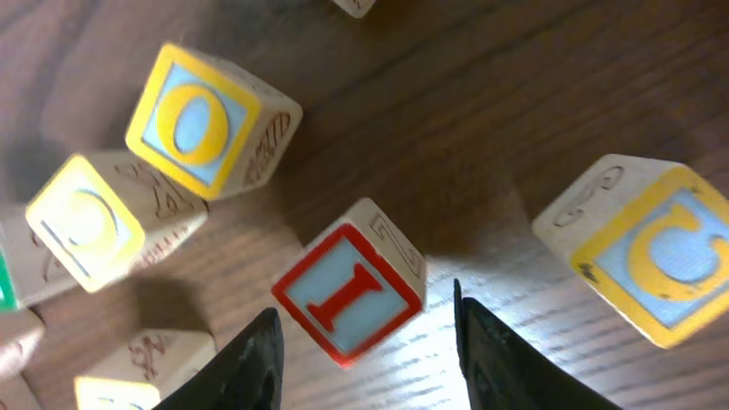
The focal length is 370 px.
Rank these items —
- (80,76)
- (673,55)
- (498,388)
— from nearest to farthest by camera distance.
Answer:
(498,388) → (673,55) → (80,76)

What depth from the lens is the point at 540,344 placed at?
4.48 inches

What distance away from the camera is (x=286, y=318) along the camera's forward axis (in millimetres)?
129

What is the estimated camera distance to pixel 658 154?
3.90 inches

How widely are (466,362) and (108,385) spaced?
0.353ft

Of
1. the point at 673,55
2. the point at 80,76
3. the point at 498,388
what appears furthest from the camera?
the point at 80,76

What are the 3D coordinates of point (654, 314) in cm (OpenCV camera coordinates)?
(6.1, 2.3, 7.6)

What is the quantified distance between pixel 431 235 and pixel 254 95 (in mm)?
65

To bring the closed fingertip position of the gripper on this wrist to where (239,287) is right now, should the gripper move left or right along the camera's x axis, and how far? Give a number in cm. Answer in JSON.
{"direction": "left", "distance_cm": 4.3}

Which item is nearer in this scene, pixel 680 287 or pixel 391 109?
pixel 680 287

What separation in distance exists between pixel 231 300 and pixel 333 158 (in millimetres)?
63

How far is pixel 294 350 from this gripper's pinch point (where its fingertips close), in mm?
46

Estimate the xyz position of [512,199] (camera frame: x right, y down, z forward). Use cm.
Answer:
(4.4, -0.1, 10.8)

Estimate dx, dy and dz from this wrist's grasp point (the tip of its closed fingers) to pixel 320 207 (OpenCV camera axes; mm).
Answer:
(-13, -33, 25)

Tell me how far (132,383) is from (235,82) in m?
0.096

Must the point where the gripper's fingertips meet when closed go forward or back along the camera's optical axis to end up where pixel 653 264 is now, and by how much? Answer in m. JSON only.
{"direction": "back", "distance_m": 0.021}

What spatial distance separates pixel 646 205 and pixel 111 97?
15.7cm

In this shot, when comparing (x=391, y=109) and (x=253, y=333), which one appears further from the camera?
(x=391, y=109)

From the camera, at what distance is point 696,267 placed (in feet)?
0.238

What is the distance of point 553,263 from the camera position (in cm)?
10.9

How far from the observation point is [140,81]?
123mm

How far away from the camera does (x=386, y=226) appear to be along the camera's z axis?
10.8cm

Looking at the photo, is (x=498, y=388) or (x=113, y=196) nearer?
(x=498, y=388)

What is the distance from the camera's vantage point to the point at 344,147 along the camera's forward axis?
115mm

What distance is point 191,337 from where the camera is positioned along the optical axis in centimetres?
13.5

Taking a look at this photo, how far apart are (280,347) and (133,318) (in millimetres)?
79

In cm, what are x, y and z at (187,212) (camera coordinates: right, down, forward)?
(-5.6, 0.3, 11.8)
